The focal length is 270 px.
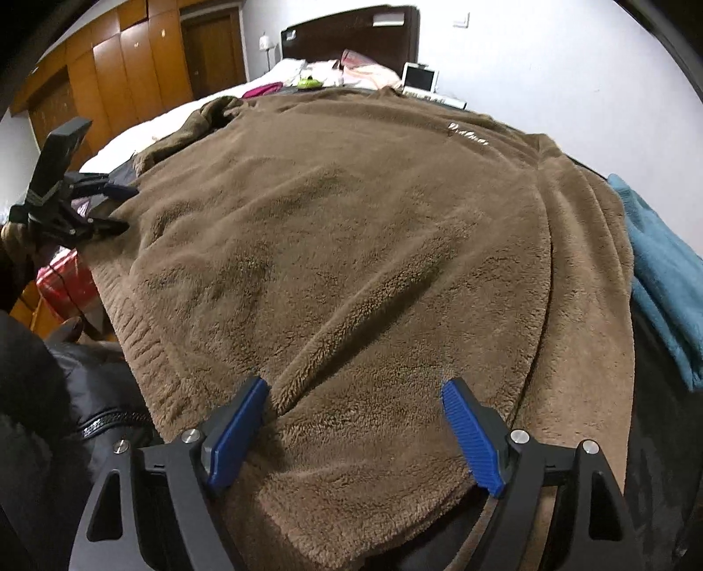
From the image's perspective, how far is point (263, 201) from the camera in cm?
19.9

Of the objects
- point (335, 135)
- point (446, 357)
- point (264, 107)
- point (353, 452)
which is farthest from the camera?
point (264, 107)

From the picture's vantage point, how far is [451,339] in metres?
0.128

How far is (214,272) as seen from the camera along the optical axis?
15.1 cm

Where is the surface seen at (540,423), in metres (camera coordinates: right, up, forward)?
(0.086, -0.053, 0.097)

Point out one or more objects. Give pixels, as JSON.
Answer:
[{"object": "folded teal cloth", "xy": [659, 272]}]

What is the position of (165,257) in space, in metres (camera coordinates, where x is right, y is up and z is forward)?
(-0.140, 0.038, 0.161)

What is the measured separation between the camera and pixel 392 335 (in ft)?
0.428

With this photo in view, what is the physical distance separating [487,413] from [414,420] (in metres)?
0.034

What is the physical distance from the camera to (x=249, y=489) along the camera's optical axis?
0.085 m

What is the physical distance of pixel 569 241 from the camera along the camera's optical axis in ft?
0.483

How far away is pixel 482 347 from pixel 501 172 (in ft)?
0.740

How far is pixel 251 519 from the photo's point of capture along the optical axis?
77 mm

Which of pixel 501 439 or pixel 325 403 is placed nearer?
pixel 501 439

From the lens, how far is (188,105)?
127.2 cm

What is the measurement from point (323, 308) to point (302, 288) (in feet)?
0.063

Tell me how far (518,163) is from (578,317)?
0.244 m

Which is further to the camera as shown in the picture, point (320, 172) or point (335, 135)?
point (335, 135)
